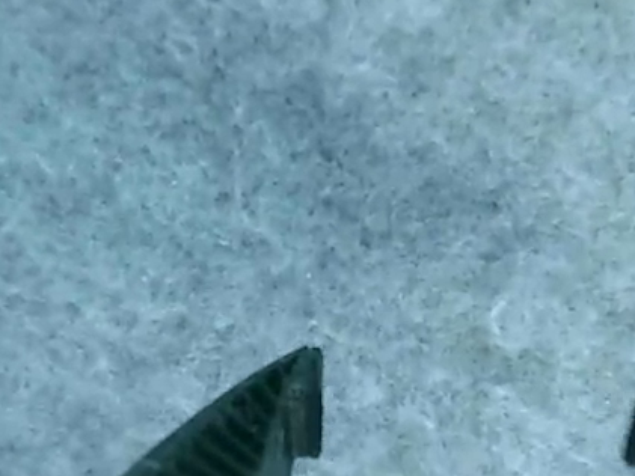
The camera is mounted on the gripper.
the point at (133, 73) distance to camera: 14.7 centimetres.
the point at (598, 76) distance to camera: 14.0 centimetres.
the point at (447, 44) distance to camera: 14.2 centimetres.
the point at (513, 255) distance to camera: 14.3 centimetres.
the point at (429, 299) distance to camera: 14.5 centimetres.
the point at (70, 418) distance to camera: 15.1 centimetres.
